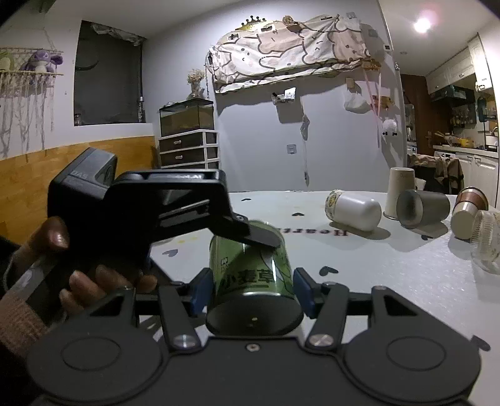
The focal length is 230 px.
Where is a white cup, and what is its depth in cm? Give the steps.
Pixel: (353, 209)
Endpoints: (347, 226), (358, 193)
Span in the image = sqrt((358 - 347)^2 + (226 - 193)^2) = 35 px
True span ≈ 6.1 cm
Distance from the camera = focal length * true span / span in the image = 230 * 6.1 / 35 = 40.1 cm
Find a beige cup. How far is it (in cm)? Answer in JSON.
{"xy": [400, 190], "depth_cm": 39.9}
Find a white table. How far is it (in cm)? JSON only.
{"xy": [391, 275], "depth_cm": 24.2}
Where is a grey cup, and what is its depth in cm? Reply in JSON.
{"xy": [422, 211], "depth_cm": 32.2}
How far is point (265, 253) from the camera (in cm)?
14.0
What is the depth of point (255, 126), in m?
1.300
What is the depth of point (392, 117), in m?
1.006
